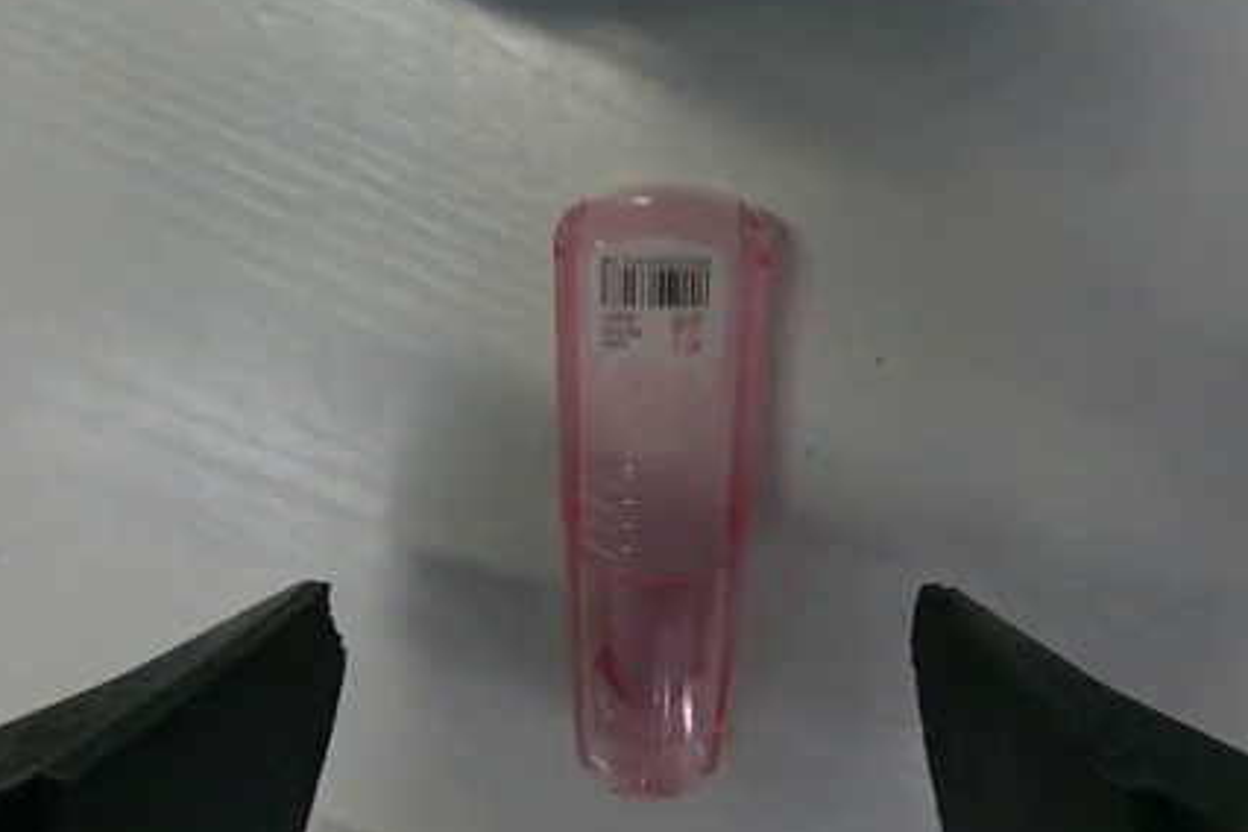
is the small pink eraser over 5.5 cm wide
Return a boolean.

False

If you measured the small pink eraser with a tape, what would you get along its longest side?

8.4 cm.

